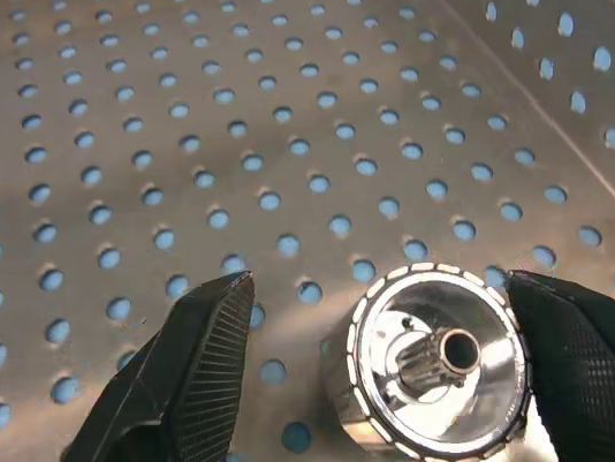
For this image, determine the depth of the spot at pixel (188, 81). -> Approximately 0.174 m.
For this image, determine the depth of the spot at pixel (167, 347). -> Approximately 0.070 m.
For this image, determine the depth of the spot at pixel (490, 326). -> Approximately 0.091 m.
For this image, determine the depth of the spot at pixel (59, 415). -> Approximately 0.115 m.
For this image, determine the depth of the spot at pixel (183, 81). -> Approximately 0.174 m.
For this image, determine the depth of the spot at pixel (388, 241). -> Approximately 0.136 m.
